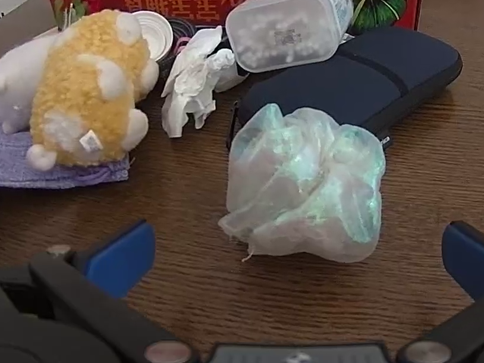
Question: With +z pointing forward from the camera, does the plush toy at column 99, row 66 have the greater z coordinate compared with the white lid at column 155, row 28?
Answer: no

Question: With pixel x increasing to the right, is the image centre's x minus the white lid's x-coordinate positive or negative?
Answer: positive

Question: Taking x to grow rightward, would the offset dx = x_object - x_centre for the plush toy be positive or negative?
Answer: negative

